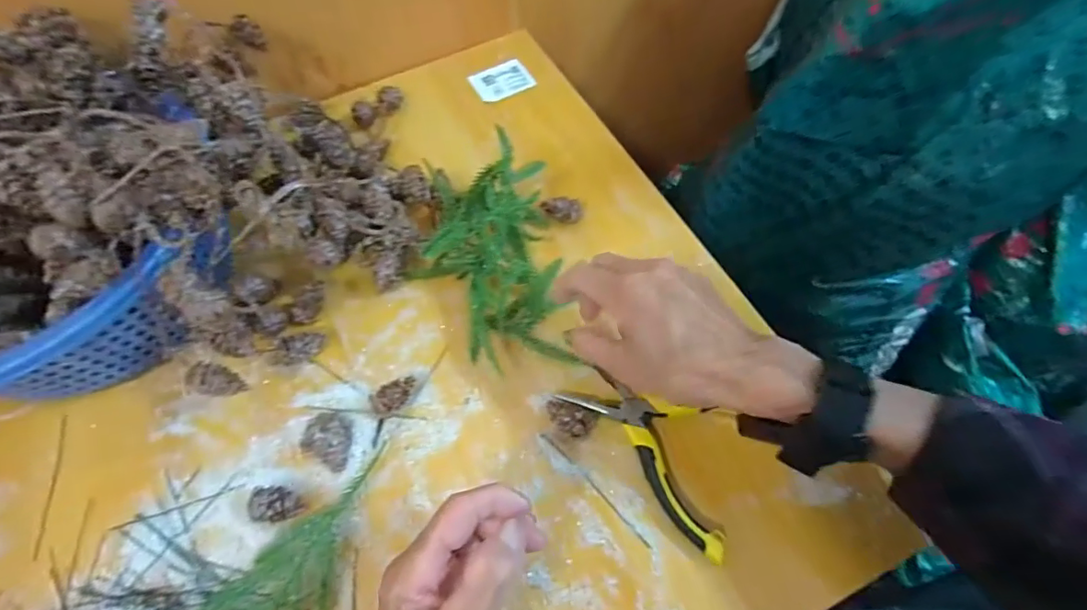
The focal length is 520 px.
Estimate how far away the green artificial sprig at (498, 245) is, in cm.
39.8
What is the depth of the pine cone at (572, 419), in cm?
36.0
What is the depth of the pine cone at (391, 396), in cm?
37.7
